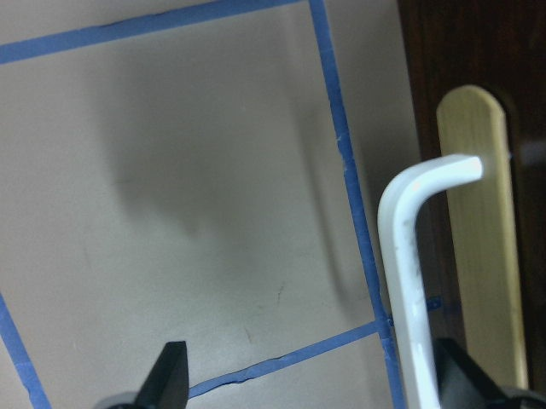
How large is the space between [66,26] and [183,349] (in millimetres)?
195

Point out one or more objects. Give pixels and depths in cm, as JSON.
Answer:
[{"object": "white hooked rod", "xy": [410, 255], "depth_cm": 17.6}]

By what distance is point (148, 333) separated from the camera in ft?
0.87

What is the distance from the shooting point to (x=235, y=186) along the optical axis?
0.26m

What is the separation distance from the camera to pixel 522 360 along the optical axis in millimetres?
170

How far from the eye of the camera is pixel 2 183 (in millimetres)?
231

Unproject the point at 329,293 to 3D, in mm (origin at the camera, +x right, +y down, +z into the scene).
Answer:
(40, 64, 290)

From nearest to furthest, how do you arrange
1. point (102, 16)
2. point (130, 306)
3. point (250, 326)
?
point (102, 16)
point (130, 306)
point (250, 326)

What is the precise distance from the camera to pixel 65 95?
0.756 ft

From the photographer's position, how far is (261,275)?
0.906 ft

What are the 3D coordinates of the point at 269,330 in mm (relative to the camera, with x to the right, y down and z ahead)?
(-4, 89, 285)

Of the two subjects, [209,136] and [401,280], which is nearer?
[401,280]

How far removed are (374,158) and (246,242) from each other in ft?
0.35

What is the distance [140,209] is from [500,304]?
204 millimetres

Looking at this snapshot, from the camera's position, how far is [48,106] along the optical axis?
0.23m

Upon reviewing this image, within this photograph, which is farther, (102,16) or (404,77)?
(404,77)

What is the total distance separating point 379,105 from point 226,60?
10.8 cm

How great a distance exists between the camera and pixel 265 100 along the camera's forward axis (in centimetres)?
25.6
